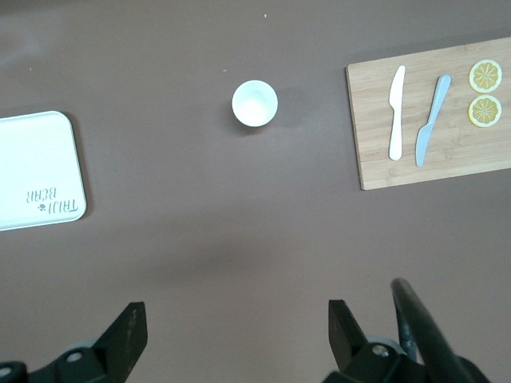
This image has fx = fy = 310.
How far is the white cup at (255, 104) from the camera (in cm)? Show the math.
Physical span ~ 7.7 cm
Edges: (255, 80), (255, 126)
Apparent span = 126 - 80 = 46 px
Distance from the camera = focal length * physical span / apparent span = 310 * 7.7 / 46 = 51.9 cm
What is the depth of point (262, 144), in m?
0.603
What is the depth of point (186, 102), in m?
0.600
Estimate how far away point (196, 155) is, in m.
0.609
